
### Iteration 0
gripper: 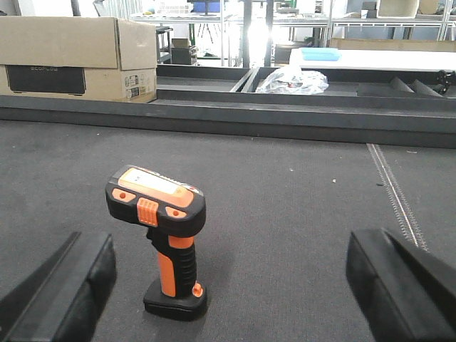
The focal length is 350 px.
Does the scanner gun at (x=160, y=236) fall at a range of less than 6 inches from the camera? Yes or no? No.
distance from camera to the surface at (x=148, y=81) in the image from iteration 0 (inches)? 46.5 inches or so.

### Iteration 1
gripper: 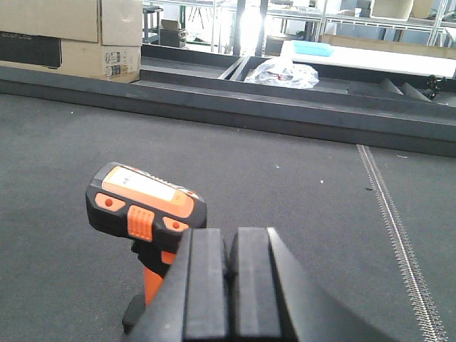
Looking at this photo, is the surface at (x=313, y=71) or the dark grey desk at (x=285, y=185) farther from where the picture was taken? The more distant is the surface at (x=313, y=71).
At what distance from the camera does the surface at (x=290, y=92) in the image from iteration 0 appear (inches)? The camera is 61.7 inches from the surface at (x=290, y=92) in the image from iteration 0.
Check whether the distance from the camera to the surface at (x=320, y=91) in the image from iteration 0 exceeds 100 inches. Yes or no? No.
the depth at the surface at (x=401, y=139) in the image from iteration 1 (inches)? It's about 33.1 inches away.
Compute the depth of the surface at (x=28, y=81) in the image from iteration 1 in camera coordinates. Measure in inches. I'd say 37.8 inches.
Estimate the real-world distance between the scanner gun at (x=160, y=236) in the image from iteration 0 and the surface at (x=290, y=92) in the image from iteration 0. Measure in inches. I'd say 50.8 inches.
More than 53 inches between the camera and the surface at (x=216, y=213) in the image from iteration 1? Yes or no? No.
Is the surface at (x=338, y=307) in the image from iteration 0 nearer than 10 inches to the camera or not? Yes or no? No.
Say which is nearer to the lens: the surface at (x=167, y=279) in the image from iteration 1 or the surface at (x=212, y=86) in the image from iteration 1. The surface at (x=167, y=279) in the image from iteration 1.
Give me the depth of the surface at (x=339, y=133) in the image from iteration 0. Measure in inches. Looks like 35.5 inches.
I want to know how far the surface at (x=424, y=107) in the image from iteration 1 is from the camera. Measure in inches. Roughly 41.3 inches.
